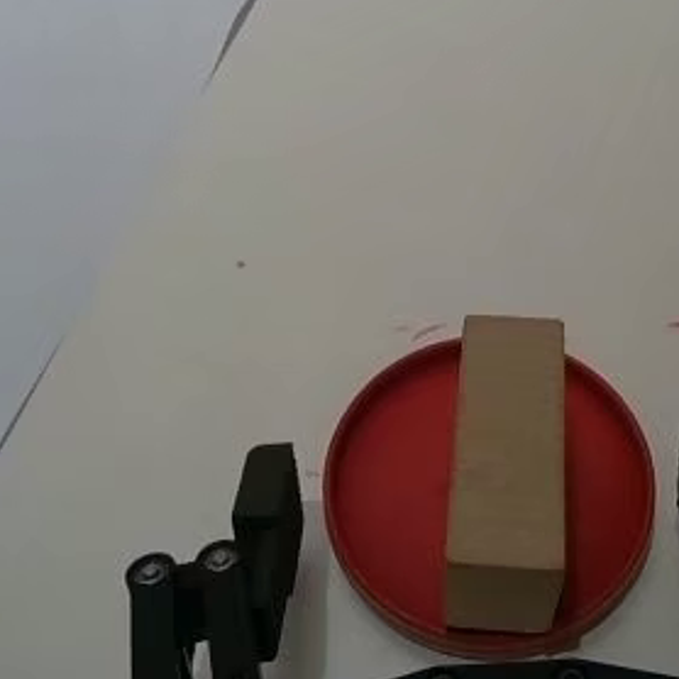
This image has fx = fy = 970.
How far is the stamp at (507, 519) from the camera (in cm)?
16.8
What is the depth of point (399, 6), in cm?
29.9
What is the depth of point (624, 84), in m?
0.279
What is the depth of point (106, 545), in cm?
18.7
